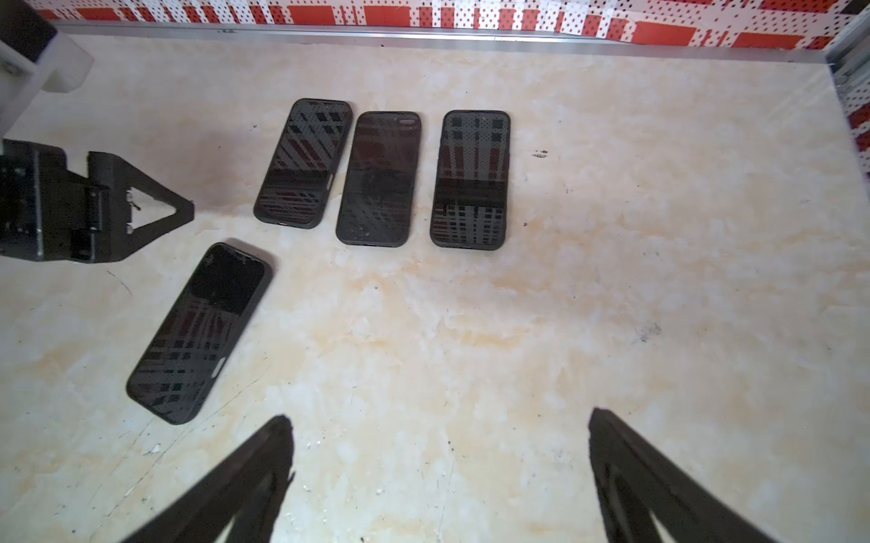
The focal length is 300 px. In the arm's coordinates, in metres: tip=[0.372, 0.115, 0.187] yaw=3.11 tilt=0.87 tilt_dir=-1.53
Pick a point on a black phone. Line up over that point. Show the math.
Black phone: at (197, 329)
Going straight down, the gripper lands at: (457, 415)
Gap right in the picture ≈ -0.244 m
Gap up in the picture ≈ 0.071 m
Picture right, in the arm's axes = (cos(yaw), sin(yaw)) = (cos(3.11), sin(3.11)) = (-1.000, 0.032)
Picture up, in the arm's axes = (-sin(yaw), cos(yaw)) = (-0.032, -1.000)
Move = gap right · picture right + gap up · picture up = -0.244 · (-1.000, 0.032) + 0.071 · (-0.032, -1.000) = (0.242, -0.079) m
New position = tip + move = (0.372, 0.115) + (0.242, -0.079) = (0.614, 0.036) m
Length of the move = √(0.242² + (-0.079)²) = 0.255 m
Lined up before the move (within 0.02 m)? 0.255 ≥ 0.02, so no
